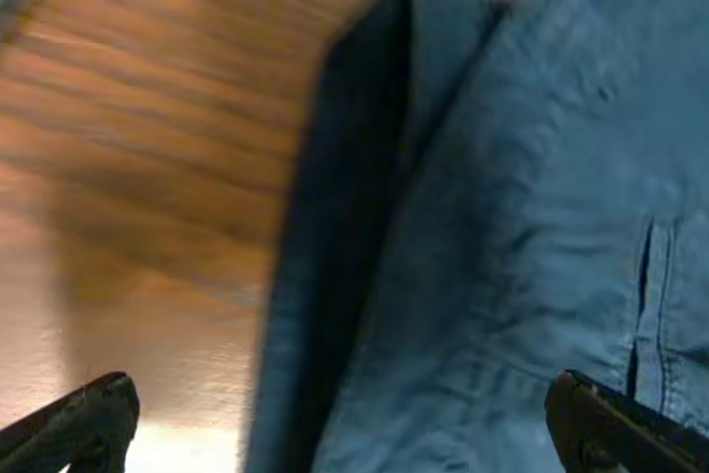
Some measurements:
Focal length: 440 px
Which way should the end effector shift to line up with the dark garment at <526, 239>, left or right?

right

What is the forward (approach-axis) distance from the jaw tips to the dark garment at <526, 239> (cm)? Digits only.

9.0

